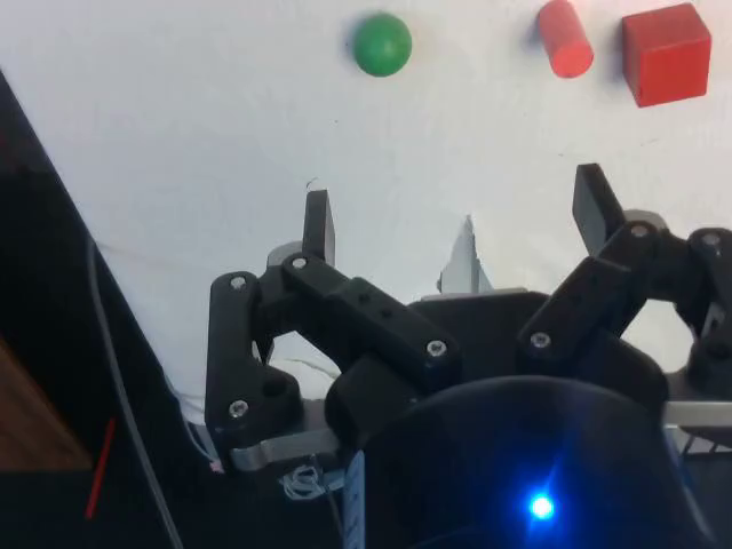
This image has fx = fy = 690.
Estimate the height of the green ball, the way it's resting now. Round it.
4 cm.

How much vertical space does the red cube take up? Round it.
5 cm.

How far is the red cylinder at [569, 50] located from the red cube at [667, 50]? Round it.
7 cm.

